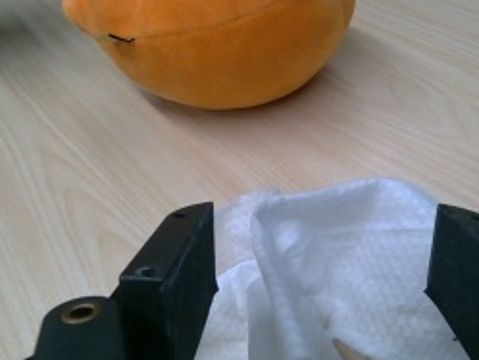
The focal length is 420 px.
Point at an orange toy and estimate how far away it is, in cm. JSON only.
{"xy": [222, 37], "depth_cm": 18.7}
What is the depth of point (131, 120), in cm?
25.3
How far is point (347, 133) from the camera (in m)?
0.222
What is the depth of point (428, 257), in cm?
13.1
